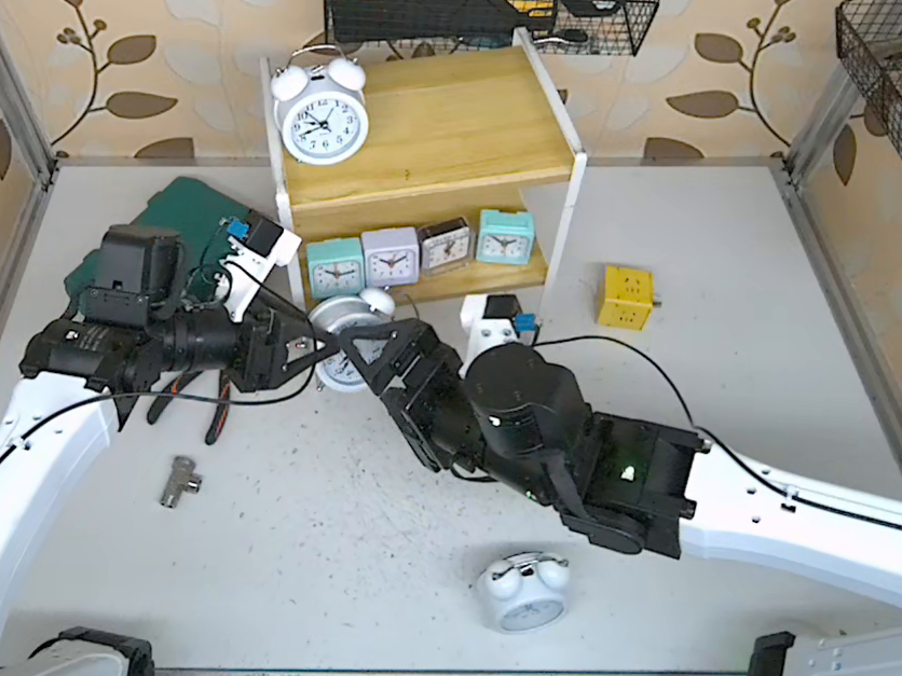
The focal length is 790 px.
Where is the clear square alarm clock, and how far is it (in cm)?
(443, 247), 87.6 cm
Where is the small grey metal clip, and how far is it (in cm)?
(182, 477), 89.9 cm
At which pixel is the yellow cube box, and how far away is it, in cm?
(627, 293), 101.0 cm
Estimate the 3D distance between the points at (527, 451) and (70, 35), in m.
0.874
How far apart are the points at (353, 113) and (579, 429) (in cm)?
34.9
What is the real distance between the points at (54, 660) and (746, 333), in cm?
87.3
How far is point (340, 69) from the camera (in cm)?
70.6
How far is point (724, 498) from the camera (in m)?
0.497
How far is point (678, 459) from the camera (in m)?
0.533
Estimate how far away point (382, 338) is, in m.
0.646
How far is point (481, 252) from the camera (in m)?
0.895
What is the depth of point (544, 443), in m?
0.530
